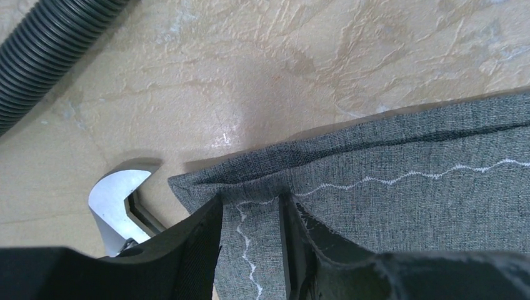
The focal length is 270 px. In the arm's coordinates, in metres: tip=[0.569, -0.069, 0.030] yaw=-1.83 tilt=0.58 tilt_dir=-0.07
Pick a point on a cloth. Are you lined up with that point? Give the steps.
Cloth: pixel (413, 180)
Where the gripper would land: (255, 195)
Error right in the image ≈ 0.085 m
Error up in the image ≈ 0.011 m
Image right, in the arm's axes = (cos(yaw), sin(yaw)) = (cos(-1.83), sin(-1.83)) = (-0.256, -0.967)
Image up, in the arm's axes = (-sin(yaw), cos(yaw)) = (0.967, -0.256)
Move = error right × image right + error up × image up = 0.085 × (-0.256, -0.967) + 0.011 × (0.967, -0.256) = (-0.011, -0.085) m
Target = tip + move = (0.569, -0.069) + (-0.011, -0.085) = (0.558, -0.154) m
Distance to move = √((-0.011)² + (-0.085)²) = 0.086 m
Lined up (within 0.02 m)? 0.086 ≥ 0.02, so no
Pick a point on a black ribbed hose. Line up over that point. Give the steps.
Black ribbed hose: pixel (63, 25)
Where the gripper would land: (255, 195)
Error right in the image ≈ -0.086 m
Error up in the image ≈ 0.086 m
Image right, in the arm's axes = (cos(yaw), sin(yaw)) = (cos(-1.83), sin(-1.83)) = (-0.256, -0.967)
Image up, in the arm's axes = (-sin(yaw), cos(yaw)) = (0.967, -0.256)
Move = error right × image right + error up × image up = -0.086 × (-0.256, -0.967) + 0.086 × (0.967, -0.256) = (0.105, 0.061) m
Target = tip + move = (0.569, -0.069) + (0.105, 0.061) = (0.674, -0.008) m
Distance to move = √(0.105² + 0.061²) = 0.121 m
Lined up before moving (within 0.02 m)? 0.121 ≥ 0.02, so no
